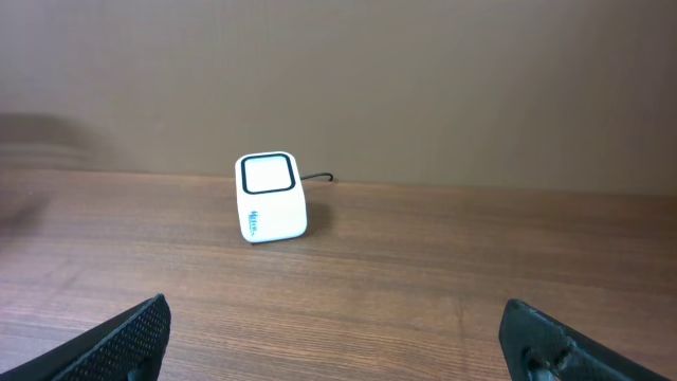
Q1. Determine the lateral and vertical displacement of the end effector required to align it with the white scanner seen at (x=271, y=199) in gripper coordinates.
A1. Go 0.088 m left and 0.133 m down.

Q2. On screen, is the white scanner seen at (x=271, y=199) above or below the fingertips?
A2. The white scanner seen at (x=271, y=199) appears above the fingertips in the photo.

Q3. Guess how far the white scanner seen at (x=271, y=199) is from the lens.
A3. Somewhere near 0.463 m.

